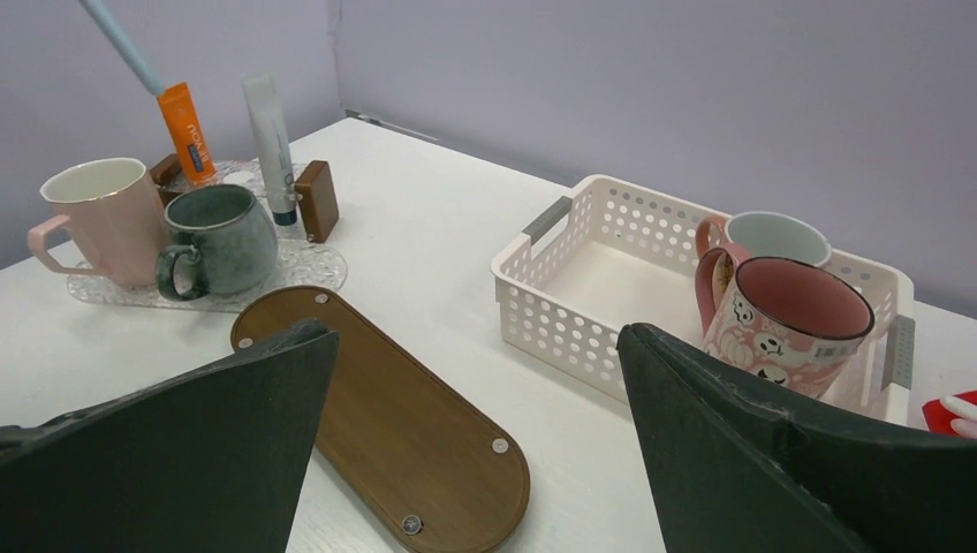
Operator: Which way to the white tube @ x=263, y=100 from the tool tip, left or right?
Robot: Left.
Operator: The mug @ x=221, y=229: left or right of the hand?
Robot: Left.
Operator: What's the camera depth reading for the mug @ x=221, y=229? In cm, please.
Robot: 44.4cm.
Operator: Tell me whether the brown wooden tray @ x=429, y=461 is left or right of the end effector.
Robot: Left.
Operator: At what distance from the camera does the brown wooden tray @ x=429, y=461 appear? In cm, please.
Robot: 33.9cm.
